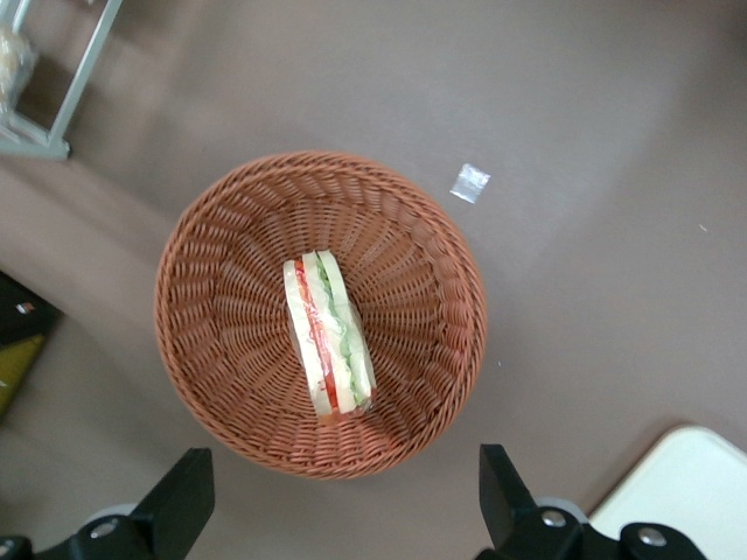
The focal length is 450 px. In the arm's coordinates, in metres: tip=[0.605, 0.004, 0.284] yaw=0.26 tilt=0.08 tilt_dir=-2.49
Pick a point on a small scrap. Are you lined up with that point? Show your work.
Small scrap: at (470, 184)
Where the gripper would land: (383, 286)
Error right in the picture ~ 0.080 m
Error up in the picture ~ 0.092 m
Picture right, in the arm's axes = (cos(yaw), sin(yaw)) = (cos(0.26), sin(0.26)) = (0.966, 0.257)
Picture up, in the arm's axes = (-sin(yaw), cos(yaw)) = (-0.257, 0.966)
Move = error right * picture right + error up * picture up = 0.080 * (0.966, 0.257) + 0.092 * (-0.257, 0.966) = (0.054, 0.109) m
New position = tip + move = (0.605, 0.004) + (0.054, 0.109) = (0.659, 0.113) m
Length of the move = sqrt(0.054**2 + 0.109**2) = 0.122 m
Lined up (within 0.02 m)? 0.122 >= 0.02, so no
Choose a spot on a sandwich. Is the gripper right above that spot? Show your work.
Sandwich: at (329, 335)
Where the gripper would land: (383, 286)
Error right in the picture ~ -0.039 m
Error up in the picture ~ -0.025 m
Picture right, in the arm's axes = (cos(yaw), sin(yaw)) = (cos(0.26), sin(0.26)) = (0.966, 0.257)
Picture up, in the arm's axes = (-sin(yaw), cos(yaw)) = (-0.257, 0.966)
Move = error right * picture right + error up * picture up = -0.039 * (0.966, 0.257) + (-0.025) * (-0.257, 0.966) = (-0.031, -0.034) m
New position = tip + move = (0.605, 0.004) + (-0.031, -0.034) = (0.574, -0.030) m
Length of the move = sqrt((-0.031)**2 + (-0.034)**2) = 0.046 m
Lined up (within 0.02 m)? 0.046 >= 0.02, so no
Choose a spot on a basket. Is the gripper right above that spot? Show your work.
Basket: at (210, 293)
Where the gripper would land: (383, 286)
Error right in the picture ~ -0.169 m
Error up in the picture ~ -0.008 m
Picture right, in the arm's axes = (cos(yaw), sin(yaw)) = (cos(0.26), sin(0.26)) = (0.966, 0.257)
Picture up, in the arm's axes = (-sin(yaw), cos(yaw)) = (-0.257, 0.966)
Move = error right * picture right + error up * picture up = -0.169 * (0.966, 0.257) + (-0.008) * (-0.257, 0.966) = (-0.161, -0.051) m
New position = tip + move = (0.605, 0.004) + (-0.161, -0.051) = (0.444, -0.047) m
Length of the move = sqrt((-0.161)**2 + (-0.051)**2) = 0.169 m
Lined up (within 0.02 m)? 0.169 >= 0.02, so no
